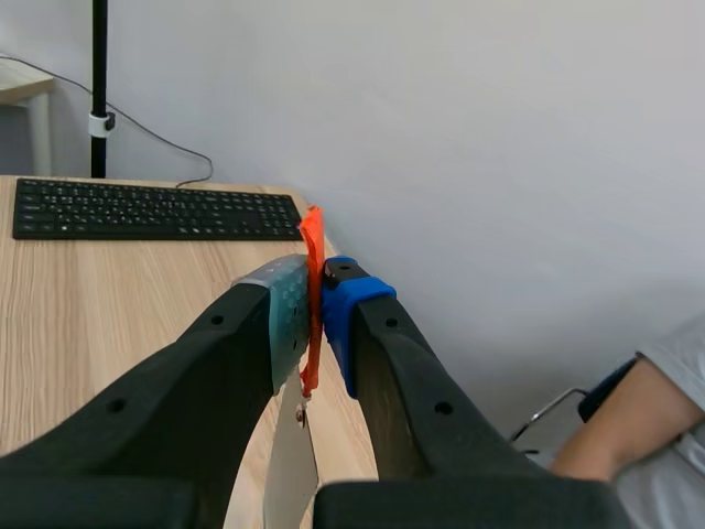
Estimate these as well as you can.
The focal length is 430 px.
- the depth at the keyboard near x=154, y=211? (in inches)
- ~25 inches.
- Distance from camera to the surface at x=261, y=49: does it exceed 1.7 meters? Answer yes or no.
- No.
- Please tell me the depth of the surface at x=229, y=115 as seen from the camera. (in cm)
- ~81 centimeters.
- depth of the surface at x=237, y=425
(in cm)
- ~9 centimeters.
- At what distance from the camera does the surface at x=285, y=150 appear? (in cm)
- ~82 centimeters.
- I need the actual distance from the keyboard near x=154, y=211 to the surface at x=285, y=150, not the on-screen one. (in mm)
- ~279 millimeters.
